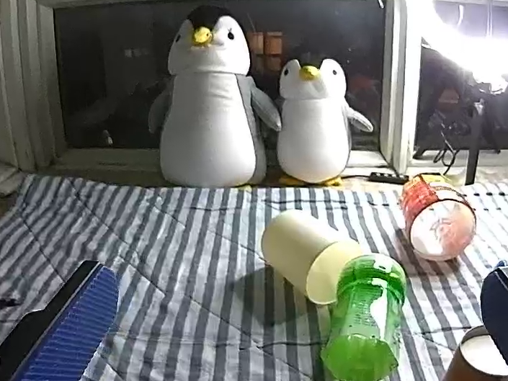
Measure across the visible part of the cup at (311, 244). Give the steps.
True size ≈ 7.0 cm
Edges: (289, 281), (325, 223)
Size in the image = √((325 − 289)² + (281 − 223)²) = 68 px
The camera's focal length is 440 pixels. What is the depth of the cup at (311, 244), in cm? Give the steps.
Depth = focal length × true size / size in the image = 440 × 7.0 / 68 = 45.3 cm
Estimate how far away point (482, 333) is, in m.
0.27
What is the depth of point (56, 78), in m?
0.80
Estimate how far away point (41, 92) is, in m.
0.77
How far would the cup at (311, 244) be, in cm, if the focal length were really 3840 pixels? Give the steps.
Depth = focal length × true size / size in the image = 3840 × 7.0 / 68 = 395.3 cm
